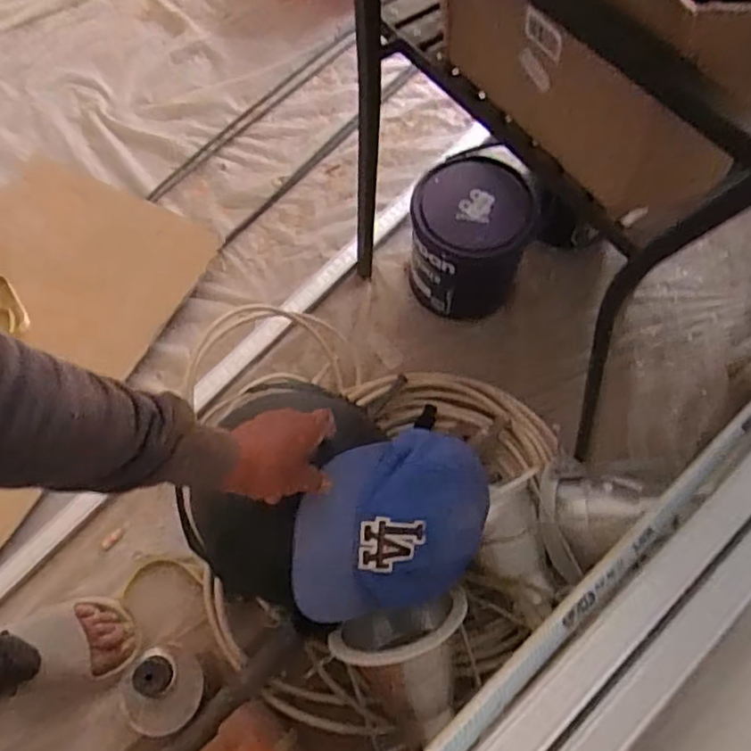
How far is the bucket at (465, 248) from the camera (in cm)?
97.1
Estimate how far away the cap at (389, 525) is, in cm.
67.5
